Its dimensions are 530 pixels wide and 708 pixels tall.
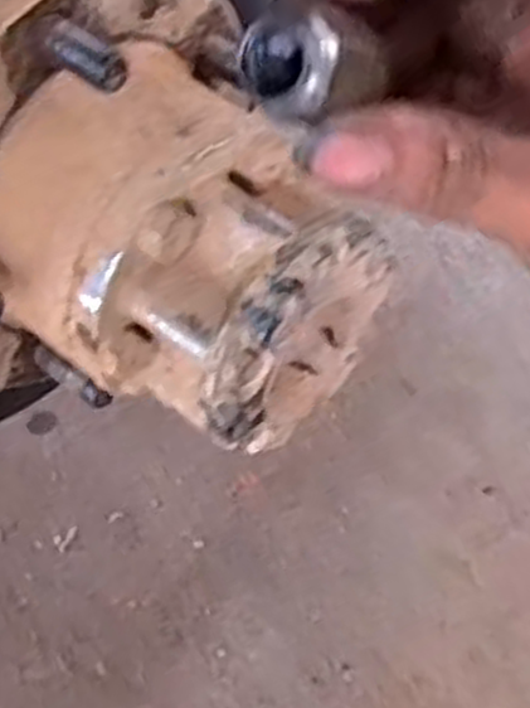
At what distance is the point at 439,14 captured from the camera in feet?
0.745

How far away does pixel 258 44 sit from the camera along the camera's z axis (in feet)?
0.617

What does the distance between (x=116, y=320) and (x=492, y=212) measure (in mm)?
151

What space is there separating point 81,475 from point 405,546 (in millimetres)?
281

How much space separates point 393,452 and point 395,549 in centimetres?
9.1

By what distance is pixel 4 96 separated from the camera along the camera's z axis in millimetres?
301

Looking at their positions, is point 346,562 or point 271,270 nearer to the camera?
point 271,270

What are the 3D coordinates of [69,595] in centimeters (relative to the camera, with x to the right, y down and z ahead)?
(-15.5, 19.2, 76.9)

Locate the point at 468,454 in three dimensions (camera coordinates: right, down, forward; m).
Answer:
(0.175, 0.086, 0.829)

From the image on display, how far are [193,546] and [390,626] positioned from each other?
172mm

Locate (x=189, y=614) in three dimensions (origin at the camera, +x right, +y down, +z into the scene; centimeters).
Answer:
(-5.9, 20.3, 75.2)

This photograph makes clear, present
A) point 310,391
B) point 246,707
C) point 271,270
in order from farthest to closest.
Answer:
point 246,707 → point 310,391 → point 271,270

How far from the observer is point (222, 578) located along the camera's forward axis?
773 mm

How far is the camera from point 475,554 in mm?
777

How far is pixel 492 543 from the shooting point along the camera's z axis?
2.564 feet

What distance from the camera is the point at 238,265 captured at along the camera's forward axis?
0.303 meters

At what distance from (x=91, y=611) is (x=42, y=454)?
15.5cm

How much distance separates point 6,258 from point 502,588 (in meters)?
0.556

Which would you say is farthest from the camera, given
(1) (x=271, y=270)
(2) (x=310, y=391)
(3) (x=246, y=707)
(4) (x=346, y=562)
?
(4) (x=346, y=562)

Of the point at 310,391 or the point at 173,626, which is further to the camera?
the point at 173,626

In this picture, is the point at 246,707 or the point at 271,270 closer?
the point at 271,270

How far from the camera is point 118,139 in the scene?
30.4 cm

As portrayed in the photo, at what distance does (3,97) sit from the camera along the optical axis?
0.987 feet
